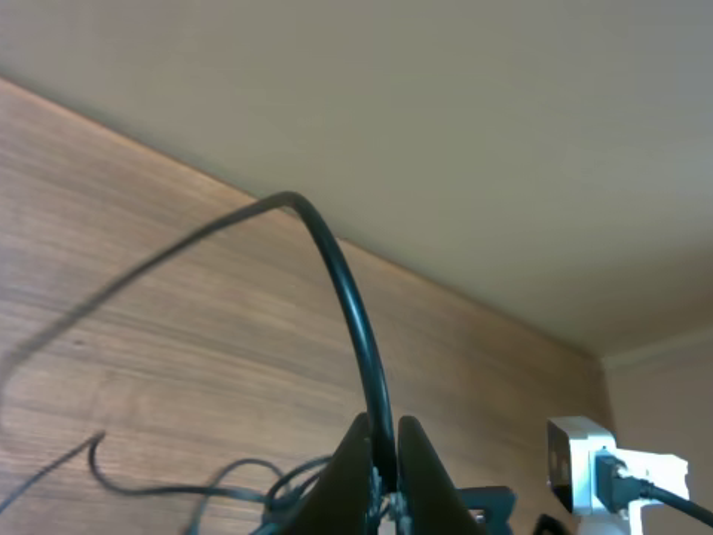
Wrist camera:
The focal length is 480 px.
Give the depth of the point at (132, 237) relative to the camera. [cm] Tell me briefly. The camera is separated from the point at (132, 237) by 56.9 cm.
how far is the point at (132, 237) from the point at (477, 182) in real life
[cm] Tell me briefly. From the point at (477, 182) to the point at (132, 237) it is 43.1 cm.
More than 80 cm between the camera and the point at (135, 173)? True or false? false
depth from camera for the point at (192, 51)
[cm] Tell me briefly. In camera coordinates, the point at (192, 51) has a depth of 52.1 cm.
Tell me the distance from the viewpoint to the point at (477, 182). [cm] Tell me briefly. Relative to the camera, the point at (477, 182) sits at a depth of 63.9 cm.
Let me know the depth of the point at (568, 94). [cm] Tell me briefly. The depth of the point at (568, 94) is 51.0 cm.
